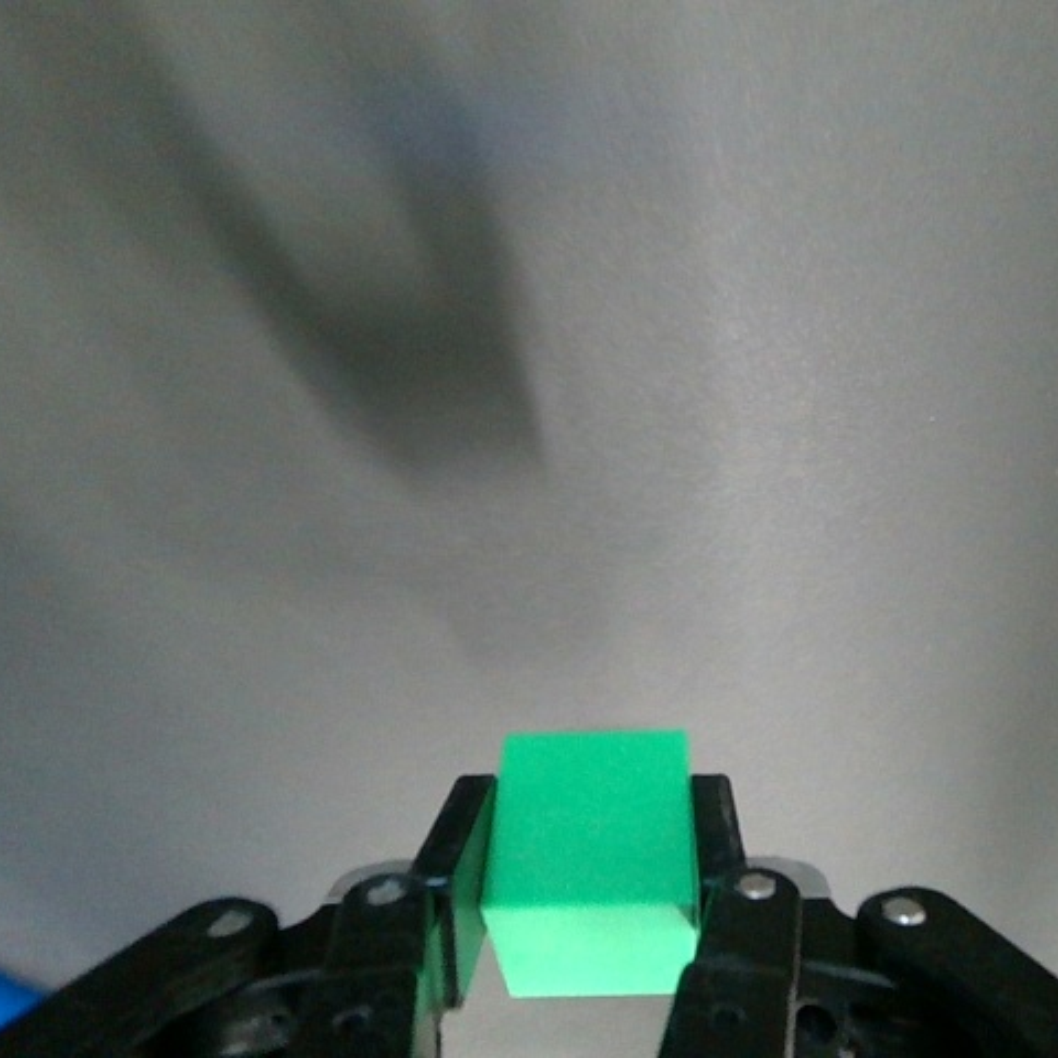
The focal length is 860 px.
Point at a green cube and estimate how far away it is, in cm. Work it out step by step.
Pixel: (589, 871)
Endpoints: (590, 732), (590, 995)
Apparent size = 995 - 732 = 263 px
Actual size ≈ 4.4 cm
Distance = focal length × actual size / apparent size = 860 × 4.4 / 263 = 14.4 cm
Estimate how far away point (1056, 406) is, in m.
0.21
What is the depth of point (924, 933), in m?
0.10
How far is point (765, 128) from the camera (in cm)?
16.3
